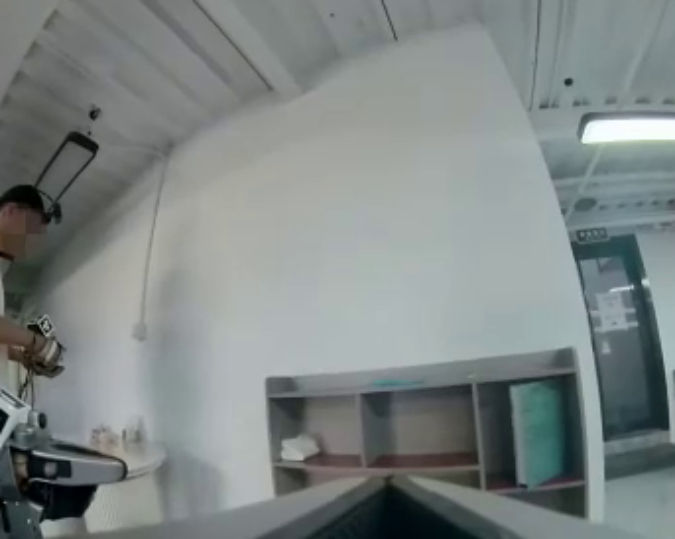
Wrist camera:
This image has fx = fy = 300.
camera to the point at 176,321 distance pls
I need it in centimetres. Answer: around 138.4 centimetres
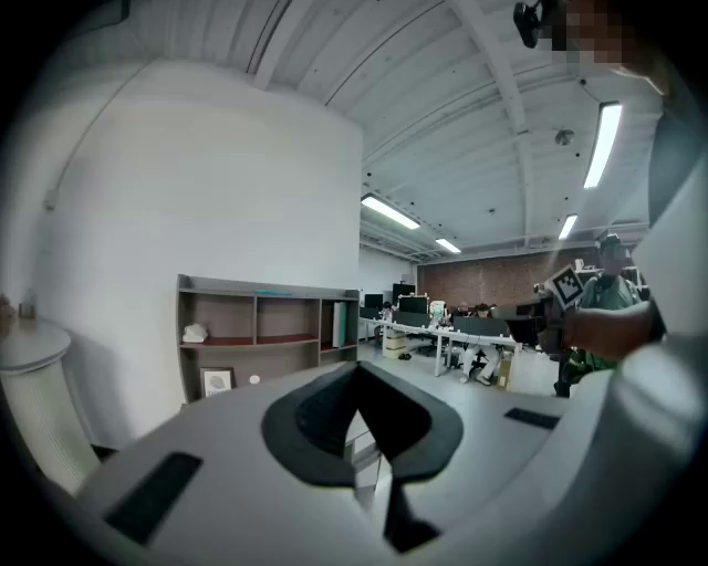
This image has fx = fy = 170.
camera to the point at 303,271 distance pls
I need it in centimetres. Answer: around 89.7 centimetres
